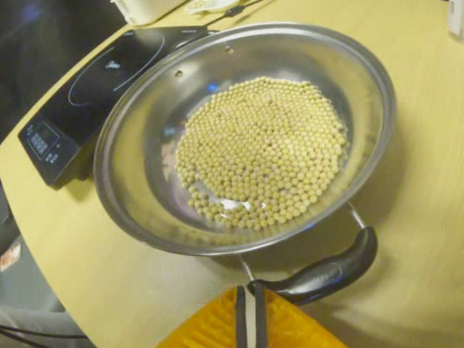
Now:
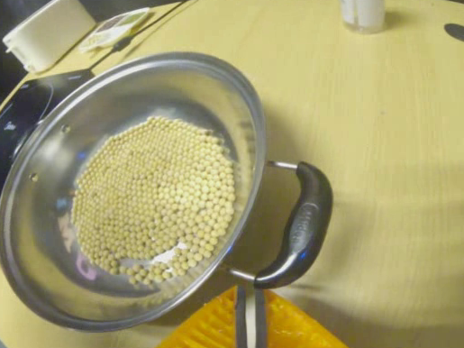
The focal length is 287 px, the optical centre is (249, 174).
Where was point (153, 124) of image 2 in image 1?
[276, 81]
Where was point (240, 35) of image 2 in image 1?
[352, 24]
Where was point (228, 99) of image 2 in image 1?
[357, 73]
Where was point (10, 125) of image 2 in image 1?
[113, 64]
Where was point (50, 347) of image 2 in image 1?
[102, 283]
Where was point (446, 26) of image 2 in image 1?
out of view
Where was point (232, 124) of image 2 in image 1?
[354, 96]
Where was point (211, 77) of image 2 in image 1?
[343, 50]
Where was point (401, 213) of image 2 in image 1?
out of view
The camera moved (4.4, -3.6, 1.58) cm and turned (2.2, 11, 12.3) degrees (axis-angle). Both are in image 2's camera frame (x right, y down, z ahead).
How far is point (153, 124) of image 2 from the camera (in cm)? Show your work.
Match in image 1: (276, 81)
Lens distortion: too large to triangulate
Depth ≈ 28.3 cm
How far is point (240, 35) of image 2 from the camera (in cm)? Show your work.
Match in image 1: (352, 24)
Lens distortion: too large to triangulate
Depth ≈ 40.7 cm
